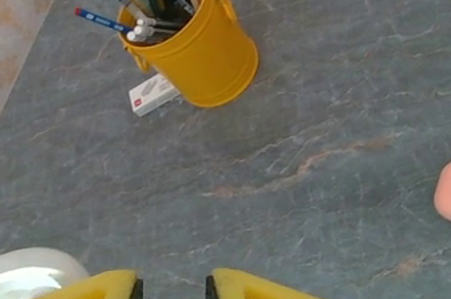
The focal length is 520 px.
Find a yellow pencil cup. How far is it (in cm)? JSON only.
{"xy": [210, 60], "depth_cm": 48.3}
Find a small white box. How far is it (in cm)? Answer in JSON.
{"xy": [150, 94], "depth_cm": 57.0}
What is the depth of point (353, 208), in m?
0.41
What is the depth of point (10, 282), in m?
0.11
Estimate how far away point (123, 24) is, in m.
0.50
